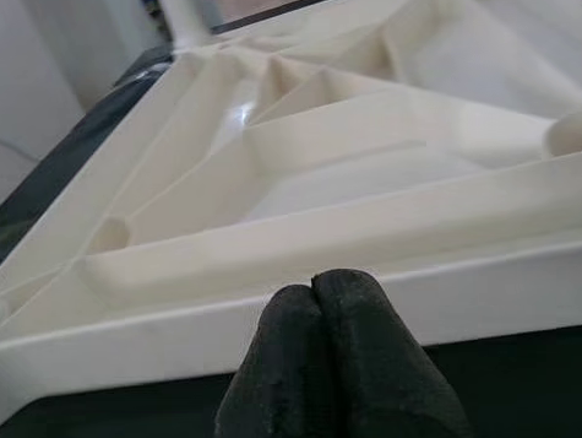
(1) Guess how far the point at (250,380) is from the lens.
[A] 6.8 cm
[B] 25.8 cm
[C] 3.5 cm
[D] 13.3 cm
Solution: [A] 6.8 cm
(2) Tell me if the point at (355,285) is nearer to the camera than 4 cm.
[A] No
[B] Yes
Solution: [A] No
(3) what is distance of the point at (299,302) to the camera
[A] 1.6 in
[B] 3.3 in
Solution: [B] 3.3 in
